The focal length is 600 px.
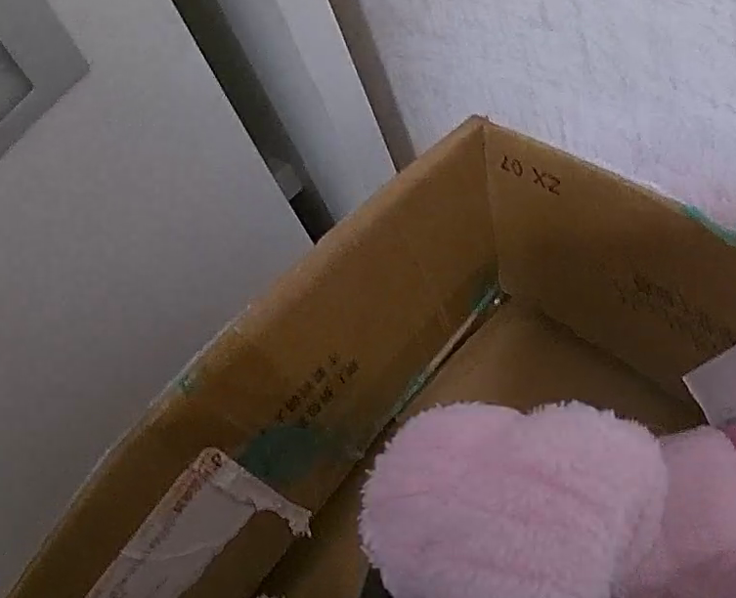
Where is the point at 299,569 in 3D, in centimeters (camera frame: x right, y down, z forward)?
(-2.9, 10.1, 21.3)

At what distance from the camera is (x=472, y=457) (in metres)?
0.101

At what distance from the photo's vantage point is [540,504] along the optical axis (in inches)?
3.52

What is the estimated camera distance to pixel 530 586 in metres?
0.080

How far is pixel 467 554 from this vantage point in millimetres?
87

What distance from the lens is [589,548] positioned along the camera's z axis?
0.272ft

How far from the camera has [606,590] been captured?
81 mm

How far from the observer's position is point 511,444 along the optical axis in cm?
10.0

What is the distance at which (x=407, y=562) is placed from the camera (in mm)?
92

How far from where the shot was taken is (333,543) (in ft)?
0.703
